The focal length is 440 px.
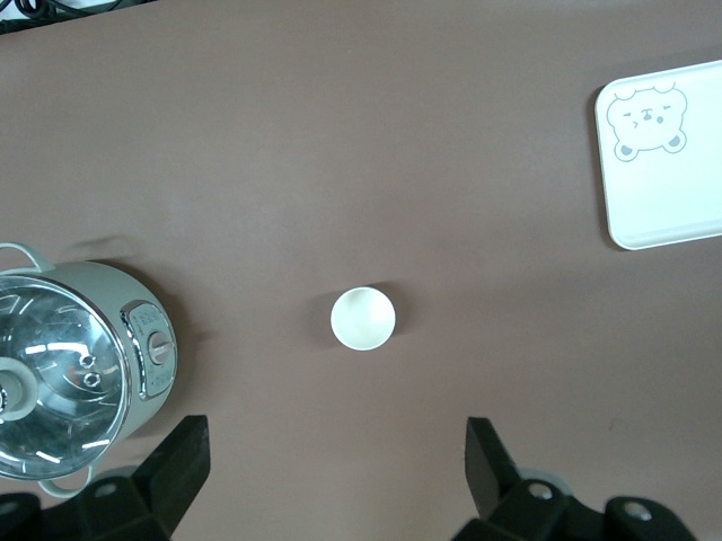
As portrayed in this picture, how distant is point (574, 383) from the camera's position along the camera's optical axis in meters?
0.611

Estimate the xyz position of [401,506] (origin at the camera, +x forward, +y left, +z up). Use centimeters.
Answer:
(63.9, -5.4, -34.0)

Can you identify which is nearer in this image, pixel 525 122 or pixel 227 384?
pixel 525 122

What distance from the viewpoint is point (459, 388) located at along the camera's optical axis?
61.7 cm

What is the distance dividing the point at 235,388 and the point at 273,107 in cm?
39.4

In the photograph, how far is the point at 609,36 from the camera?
1.835ft

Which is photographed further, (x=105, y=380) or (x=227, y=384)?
(x=227, y=384)

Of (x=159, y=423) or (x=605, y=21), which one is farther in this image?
(x=159, y=423)

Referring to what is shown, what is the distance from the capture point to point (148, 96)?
584 mm

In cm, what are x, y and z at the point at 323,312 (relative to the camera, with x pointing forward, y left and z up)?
(61.0, 5.8, -5.2)

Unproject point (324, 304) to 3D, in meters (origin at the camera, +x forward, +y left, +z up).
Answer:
(0.609, 0.056, -0.041)

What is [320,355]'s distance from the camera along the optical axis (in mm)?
618

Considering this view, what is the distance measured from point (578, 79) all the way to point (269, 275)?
1.596ft

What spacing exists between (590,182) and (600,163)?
0.086 ft

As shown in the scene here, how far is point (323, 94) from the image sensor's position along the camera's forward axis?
578 mm

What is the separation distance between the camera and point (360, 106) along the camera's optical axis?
578 mm

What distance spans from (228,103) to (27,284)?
1.073 feet

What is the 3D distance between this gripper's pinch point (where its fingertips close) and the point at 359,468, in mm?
519

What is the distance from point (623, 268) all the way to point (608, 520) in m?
0.582

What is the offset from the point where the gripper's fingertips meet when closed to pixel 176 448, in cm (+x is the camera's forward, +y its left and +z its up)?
(-3.7, 4.5, 1.2)

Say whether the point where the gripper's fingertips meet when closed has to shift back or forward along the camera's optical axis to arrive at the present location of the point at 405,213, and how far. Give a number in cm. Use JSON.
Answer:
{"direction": "forward", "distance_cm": 42.8}

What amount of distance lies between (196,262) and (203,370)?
156mm

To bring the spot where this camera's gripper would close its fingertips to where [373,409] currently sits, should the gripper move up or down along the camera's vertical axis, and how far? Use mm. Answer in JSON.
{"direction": "down", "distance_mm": 130}

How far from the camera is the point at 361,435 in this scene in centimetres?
62.9

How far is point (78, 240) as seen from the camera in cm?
60.9
